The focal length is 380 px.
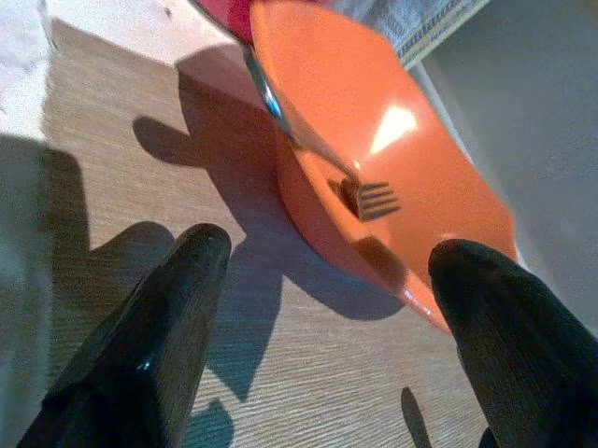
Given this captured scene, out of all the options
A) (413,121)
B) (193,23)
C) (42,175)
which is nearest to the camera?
(42,175)

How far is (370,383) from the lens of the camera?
6.63 inches

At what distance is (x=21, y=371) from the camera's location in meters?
0.089

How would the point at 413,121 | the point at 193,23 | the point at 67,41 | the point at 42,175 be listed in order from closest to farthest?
the point at 42,175 < the point at 67,41 < the point at 193,23 < the point at 413,121

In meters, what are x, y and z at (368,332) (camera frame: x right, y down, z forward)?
(0.032, 0.052, 0.184)

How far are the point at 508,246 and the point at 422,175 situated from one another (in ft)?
0.221

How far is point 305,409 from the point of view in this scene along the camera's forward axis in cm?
13.7

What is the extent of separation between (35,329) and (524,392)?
109 mm

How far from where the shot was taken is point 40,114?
12.3cm

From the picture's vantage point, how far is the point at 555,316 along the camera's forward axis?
65 millimetres

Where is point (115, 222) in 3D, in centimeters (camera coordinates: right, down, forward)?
(-6.0, -0.1, 12.2)

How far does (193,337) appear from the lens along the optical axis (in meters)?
0.075

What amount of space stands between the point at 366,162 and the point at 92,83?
0.157 meters

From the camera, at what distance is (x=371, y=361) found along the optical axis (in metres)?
0.176

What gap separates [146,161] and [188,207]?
0.023 m

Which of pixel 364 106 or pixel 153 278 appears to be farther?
pixel 364 106

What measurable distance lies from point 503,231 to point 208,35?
20.9 cm

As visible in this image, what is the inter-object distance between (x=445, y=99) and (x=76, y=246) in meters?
0.393

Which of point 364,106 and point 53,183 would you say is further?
point 364,106

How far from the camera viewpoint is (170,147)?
154mm

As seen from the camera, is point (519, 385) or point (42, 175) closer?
point (519, 385)

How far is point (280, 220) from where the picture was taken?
177 mm

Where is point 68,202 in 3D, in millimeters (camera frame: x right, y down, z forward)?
(-71, -7, 115)
